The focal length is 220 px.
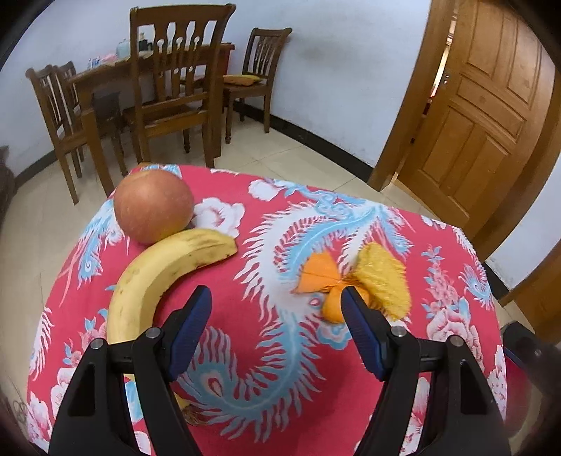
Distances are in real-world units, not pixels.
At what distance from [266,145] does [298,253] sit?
1.48 m

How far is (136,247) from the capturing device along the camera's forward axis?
0.18 m

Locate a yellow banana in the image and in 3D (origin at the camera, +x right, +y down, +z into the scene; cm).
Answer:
(157, 274), at (-8.7, 3.0, 13.6)

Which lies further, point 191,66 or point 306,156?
point 306,156

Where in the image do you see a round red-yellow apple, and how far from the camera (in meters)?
[152, 205], 0.146 meters

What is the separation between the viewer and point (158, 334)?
0.07 meters

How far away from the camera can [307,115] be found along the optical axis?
1441 mm

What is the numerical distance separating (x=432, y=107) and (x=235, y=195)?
5.210 feet

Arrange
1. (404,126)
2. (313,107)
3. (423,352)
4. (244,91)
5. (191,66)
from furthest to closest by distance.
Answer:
(313,107)
(244,91)
(404,126)
(191,66)
(423,352)

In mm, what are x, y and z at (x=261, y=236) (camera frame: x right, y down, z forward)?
(-17, 4, 215)

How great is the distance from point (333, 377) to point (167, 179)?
0.674 feet

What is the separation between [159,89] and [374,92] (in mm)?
1154

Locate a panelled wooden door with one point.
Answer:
(491, 105)

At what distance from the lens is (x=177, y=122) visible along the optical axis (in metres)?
0.78

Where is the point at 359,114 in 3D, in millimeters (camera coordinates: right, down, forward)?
(515, -759, 1164)

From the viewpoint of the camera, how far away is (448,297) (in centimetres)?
19.6

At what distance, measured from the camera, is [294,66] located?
125.1 centimetres

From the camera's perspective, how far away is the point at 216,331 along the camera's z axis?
5.76 inches

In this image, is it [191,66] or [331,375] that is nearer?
[331,375]

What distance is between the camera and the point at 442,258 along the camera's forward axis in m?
0.24

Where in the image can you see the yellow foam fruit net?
(384, 278)
